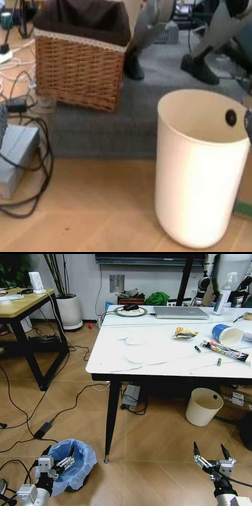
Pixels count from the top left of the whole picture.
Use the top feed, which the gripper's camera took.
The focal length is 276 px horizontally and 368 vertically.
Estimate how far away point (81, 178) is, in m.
0.907
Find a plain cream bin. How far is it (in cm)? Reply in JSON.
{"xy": [200, 163], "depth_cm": 59.4}
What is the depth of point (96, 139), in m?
0.966
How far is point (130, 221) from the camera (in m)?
0.775
